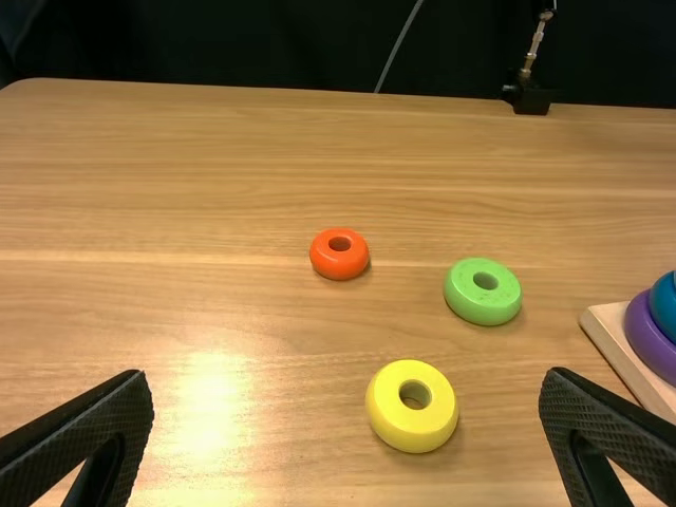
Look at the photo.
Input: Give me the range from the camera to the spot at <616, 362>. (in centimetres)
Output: 24.9
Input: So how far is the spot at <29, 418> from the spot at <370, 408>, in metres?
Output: 0.176
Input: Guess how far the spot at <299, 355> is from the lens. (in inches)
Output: 9.9
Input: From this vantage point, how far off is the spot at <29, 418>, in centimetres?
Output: 21.1
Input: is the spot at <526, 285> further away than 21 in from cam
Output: no
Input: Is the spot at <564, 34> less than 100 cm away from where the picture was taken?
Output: yes
